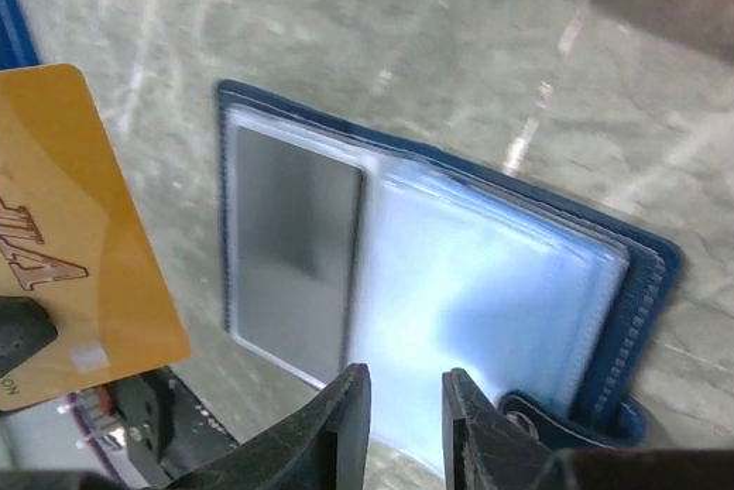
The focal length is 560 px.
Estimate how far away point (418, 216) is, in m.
0.167
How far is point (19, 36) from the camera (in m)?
0.290
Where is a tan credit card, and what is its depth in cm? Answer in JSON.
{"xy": [54, 230], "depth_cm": 13.7}
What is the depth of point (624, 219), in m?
0.131
